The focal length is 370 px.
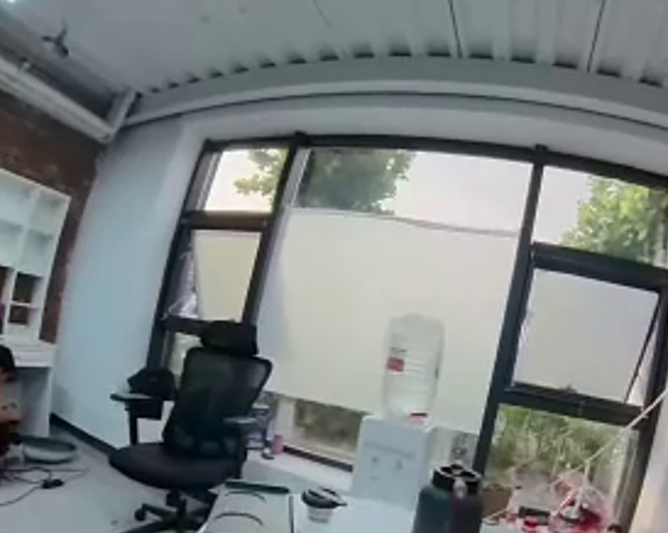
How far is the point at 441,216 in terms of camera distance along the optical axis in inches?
89.12

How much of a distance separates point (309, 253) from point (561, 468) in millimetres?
2063

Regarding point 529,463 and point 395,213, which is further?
point 395,213

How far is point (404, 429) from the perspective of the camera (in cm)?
139.3

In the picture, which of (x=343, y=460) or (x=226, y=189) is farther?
(x=226, y=189)

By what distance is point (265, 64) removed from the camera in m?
2.643

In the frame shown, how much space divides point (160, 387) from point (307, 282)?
1231 millimetres

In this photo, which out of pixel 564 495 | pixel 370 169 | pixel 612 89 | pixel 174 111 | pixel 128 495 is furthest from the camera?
pixel 174 111

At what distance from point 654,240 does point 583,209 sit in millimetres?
474

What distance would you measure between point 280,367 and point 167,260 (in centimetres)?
131.3

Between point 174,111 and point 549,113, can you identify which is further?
point 174,111

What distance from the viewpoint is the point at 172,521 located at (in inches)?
59.03

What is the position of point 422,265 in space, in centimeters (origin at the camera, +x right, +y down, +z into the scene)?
(51.4, -2.0, 220.9)

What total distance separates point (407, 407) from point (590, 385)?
110.0 centimetres

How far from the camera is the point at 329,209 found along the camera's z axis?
2602 millimetres

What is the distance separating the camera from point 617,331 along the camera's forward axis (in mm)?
1642

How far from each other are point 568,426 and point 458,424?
2.083ft

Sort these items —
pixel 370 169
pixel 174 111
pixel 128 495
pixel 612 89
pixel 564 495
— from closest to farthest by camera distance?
pixel 564 495
pixel 612 89
pixel 128 495
pixel 370 169
pixel 174 111

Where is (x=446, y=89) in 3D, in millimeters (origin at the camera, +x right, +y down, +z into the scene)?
(579, -1040, 2086)

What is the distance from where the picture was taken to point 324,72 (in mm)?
2412

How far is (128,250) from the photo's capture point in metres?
2.908

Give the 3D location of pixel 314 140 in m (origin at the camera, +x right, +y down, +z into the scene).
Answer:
(-0.157, -0.901, 2.807)

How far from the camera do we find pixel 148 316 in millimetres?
2864
